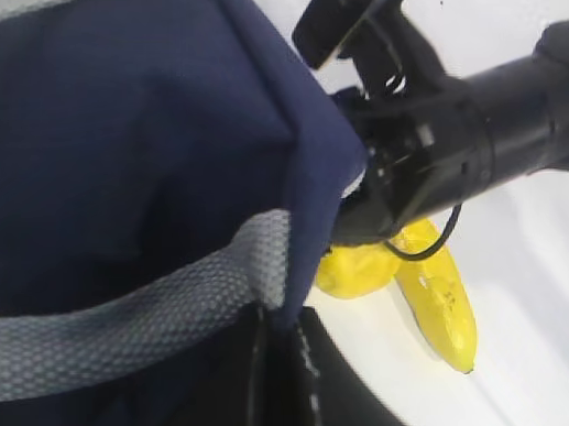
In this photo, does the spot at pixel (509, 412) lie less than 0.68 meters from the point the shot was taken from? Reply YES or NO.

YES

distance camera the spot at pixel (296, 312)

The depth is 0.115 meters.

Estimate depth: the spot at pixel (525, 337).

The camera is 0.444 meters from the spot at pixel (525, 337).

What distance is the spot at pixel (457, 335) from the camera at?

Estimated at 0.378 meters.

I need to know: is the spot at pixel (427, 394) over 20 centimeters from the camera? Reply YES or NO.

YES

